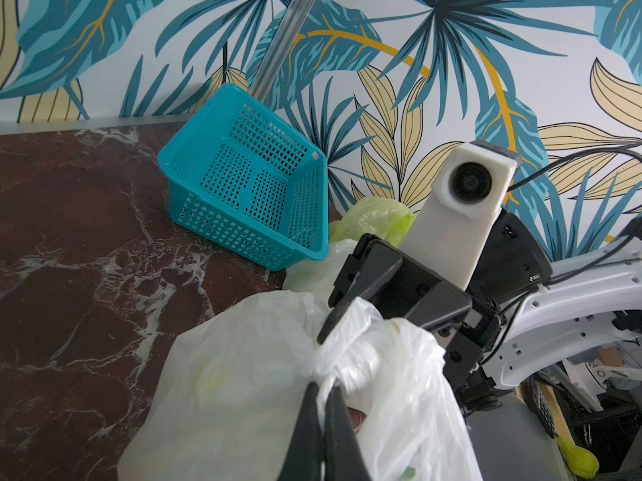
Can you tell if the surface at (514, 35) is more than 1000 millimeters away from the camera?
No.
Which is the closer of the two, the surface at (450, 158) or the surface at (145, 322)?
The surface at (450, 158) is nearer the lens.
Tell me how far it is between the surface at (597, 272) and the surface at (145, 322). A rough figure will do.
roughly 501 millimeters
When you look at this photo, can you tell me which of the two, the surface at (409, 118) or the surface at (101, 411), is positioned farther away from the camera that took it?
The surface at (409, 118) is further.
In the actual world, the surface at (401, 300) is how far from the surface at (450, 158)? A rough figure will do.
I'd say 87 millimeters.
